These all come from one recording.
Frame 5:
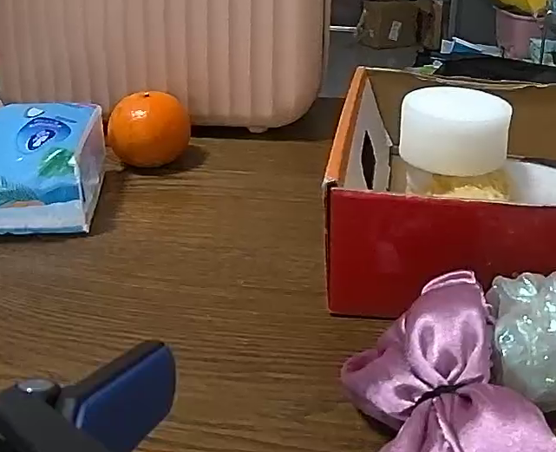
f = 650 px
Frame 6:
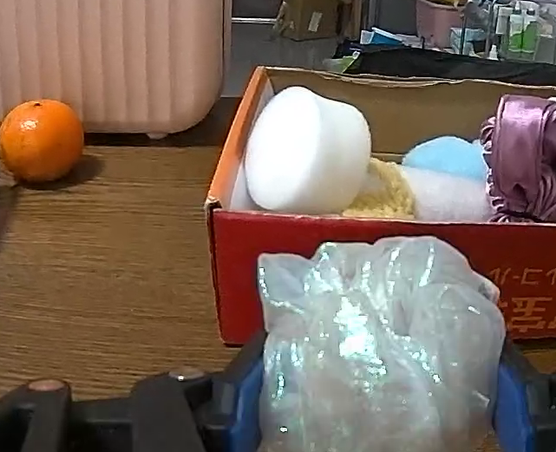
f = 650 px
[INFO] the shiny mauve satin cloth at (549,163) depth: 292 mm
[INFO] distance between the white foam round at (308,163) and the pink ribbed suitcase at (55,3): 281 mm
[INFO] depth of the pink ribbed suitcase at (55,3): 444 mm
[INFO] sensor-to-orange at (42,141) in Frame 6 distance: 420 mm
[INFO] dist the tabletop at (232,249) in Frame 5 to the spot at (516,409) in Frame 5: 220 mm
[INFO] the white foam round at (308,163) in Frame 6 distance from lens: 278 mm
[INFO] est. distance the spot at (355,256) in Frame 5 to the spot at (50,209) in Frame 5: 194 mm
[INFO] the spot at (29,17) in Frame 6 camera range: 449 mm
